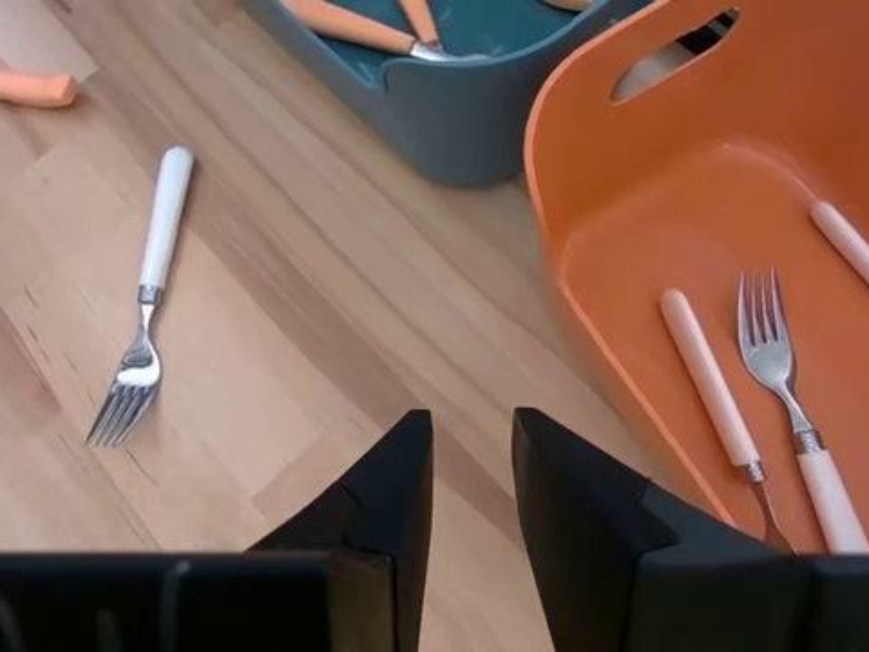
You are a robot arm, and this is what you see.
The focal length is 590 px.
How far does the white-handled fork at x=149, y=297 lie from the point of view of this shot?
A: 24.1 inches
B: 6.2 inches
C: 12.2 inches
C
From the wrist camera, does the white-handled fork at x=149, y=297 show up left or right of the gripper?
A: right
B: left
B
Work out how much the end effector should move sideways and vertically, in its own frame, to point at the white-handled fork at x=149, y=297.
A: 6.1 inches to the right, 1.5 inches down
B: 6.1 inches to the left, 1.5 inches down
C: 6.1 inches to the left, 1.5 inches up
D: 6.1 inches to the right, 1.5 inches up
B
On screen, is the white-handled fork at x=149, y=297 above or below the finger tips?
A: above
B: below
A
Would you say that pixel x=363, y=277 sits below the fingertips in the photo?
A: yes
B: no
B
